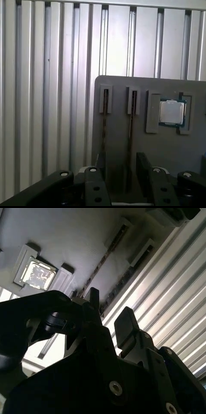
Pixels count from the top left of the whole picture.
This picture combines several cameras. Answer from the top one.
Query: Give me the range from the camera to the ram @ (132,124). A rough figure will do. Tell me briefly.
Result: Roughly 235 mm from the viewpoint.
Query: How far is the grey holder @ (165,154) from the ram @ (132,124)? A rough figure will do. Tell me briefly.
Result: approx 66 mm
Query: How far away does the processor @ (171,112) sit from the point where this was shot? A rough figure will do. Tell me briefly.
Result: 227 mm or so.
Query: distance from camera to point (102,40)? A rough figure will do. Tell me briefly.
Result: Maybe 238 mm.
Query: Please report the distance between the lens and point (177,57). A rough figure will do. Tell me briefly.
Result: About 238 mm from the camera.
